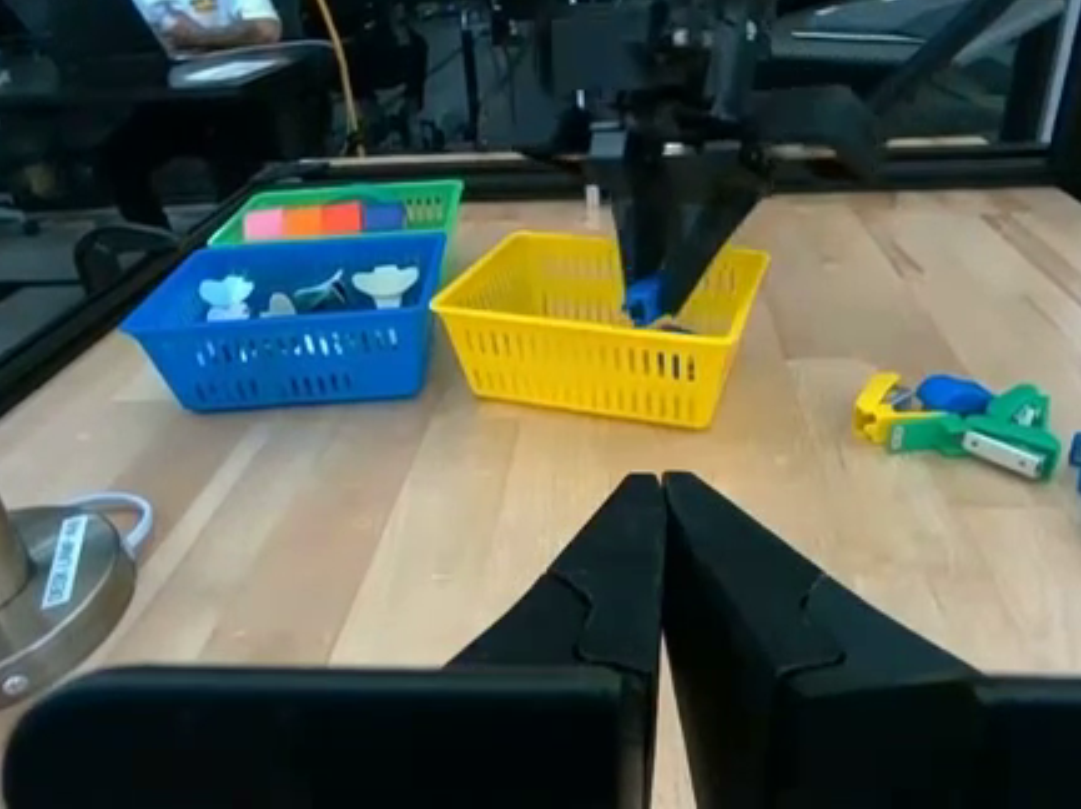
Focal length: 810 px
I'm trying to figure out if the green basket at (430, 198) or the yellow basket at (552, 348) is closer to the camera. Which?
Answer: Looks like the yellow basket.
